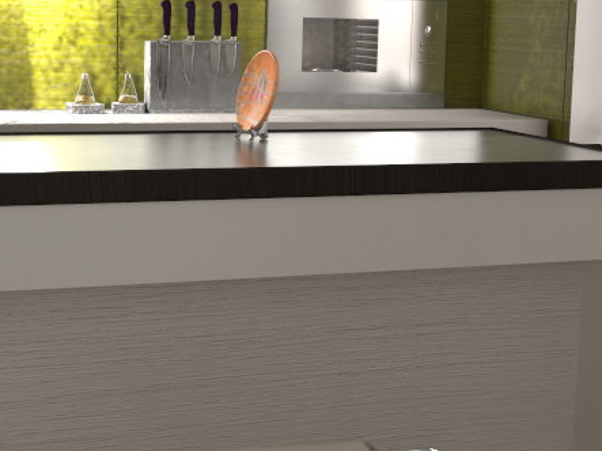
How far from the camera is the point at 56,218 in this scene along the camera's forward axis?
1.98m

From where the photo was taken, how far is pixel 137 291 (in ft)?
7.44

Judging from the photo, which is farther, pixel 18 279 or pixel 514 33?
pixel 514 33

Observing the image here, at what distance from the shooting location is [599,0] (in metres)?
3.75

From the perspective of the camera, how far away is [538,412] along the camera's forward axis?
264cm

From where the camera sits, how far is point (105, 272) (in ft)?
6.64

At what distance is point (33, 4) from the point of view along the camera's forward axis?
144 inches

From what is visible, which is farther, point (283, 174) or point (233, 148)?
point (233, 148)

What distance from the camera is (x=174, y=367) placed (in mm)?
2320

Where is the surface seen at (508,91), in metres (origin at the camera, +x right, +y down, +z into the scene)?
(0.71, -0.46, 4.11)

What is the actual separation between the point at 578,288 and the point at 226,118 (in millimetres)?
1345

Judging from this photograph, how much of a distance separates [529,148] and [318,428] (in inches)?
28.9

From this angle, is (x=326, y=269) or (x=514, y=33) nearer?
(x=326, y=269)

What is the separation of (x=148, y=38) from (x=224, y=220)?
1.86 metres

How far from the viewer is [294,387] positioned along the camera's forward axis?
242cm

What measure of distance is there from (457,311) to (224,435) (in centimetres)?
55

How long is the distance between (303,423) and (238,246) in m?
0.50

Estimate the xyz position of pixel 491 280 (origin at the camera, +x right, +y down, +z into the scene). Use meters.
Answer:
(0.40, 0.11, 2.54)

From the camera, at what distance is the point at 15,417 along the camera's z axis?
7.30 feet

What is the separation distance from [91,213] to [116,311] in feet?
1.03

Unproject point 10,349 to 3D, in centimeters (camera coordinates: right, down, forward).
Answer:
(-53, 23, 220)

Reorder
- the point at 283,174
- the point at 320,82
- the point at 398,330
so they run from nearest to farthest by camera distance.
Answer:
the point at 283,174, the point at 398,330, the point at 320,82

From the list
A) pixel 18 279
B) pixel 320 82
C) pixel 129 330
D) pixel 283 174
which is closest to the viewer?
pixel 18 279
